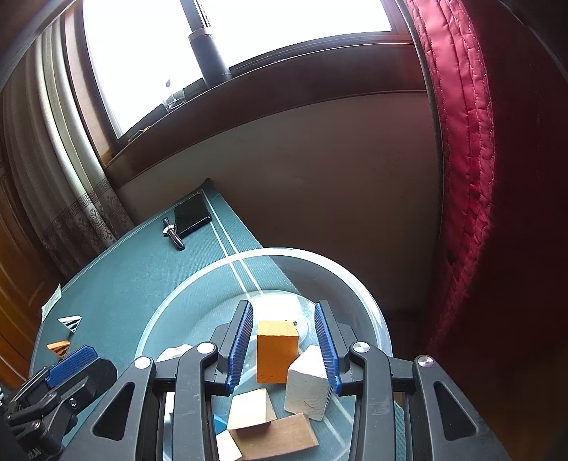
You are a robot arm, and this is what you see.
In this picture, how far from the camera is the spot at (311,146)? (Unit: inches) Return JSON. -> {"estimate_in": 17.7}
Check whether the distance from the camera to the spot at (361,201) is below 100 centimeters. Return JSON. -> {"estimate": true}
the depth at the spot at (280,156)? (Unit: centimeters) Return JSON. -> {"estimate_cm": 47.9}
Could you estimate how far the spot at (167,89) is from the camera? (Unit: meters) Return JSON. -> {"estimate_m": 0.447}
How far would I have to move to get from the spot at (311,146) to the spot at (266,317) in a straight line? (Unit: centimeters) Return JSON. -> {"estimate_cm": 39.0}
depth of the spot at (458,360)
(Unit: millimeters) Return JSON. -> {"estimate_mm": 343}
